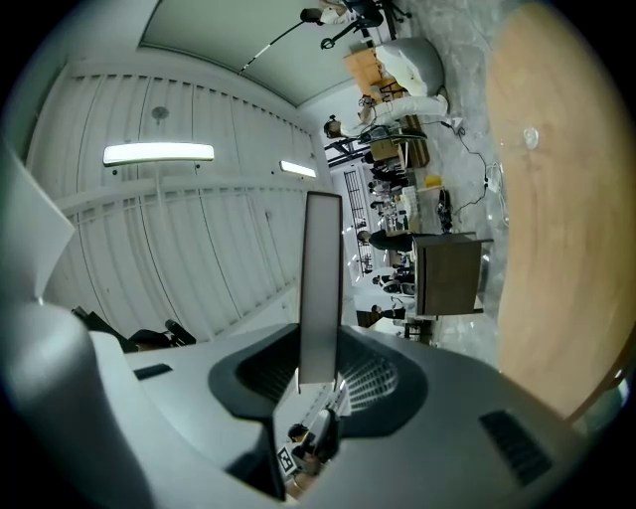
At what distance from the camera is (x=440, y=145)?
1.497 meters

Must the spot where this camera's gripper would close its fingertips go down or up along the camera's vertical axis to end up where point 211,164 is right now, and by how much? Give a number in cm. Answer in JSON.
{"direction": "up", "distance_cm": 113.5}

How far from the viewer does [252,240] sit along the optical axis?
203.1 centimetres

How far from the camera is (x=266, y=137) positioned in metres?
2.279

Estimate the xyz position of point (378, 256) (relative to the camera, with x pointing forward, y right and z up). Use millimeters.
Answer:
(6015, 2416, -283)

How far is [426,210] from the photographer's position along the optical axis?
2.858 m

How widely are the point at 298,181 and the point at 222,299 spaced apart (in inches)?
99.61

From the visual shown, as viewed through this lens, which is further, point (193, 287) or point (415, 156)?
point (415, 156)

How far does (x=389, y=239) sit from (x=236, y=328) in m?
2.362

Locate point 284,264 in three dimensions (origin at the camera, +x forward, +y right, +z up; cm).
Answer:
(251.1, -59.4, -25.1)

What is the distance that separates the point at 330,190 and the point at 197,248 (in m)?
3.353

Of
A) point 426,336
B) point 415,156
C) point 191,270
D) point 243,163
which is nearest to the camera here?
point 191,270

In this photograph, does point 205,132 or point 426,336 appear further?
point 426,336

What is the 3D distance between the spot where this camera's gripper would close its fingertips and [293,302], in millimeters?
2672

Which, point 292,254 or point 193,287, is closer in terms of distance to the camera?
point 193,287

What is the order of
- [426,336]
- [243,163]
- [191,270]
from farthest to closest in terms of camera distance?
1. [426,336]
2. [243,163]
3. [191,270]

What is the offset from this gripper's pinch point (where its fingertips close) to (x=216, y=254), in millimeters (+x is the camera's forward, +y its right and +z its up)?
(1483, -1224, -5)

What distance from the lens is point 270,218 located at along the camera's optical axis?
2.321 m

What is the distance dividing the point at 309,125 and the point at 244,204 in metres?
2.856

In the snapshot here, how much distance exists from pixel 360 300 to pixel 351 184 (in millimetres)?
4922

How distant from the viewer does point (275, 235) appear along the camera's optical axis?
94.05 inches

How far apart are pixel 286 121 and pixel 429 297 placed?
4019 millimetres

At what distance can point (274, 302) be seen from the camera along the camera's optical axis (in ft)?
6.948

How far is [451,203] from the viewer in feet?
5.442

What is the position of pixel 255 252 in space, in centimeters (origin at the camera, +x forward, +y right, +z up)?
(205.7, -91.1, -2.7)

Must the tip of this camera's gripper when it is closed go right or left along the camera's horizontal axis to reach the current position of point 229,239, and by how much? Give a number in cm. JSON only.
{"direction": "left", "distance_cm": 113.8}

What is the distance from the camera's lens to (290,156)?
2.806 m
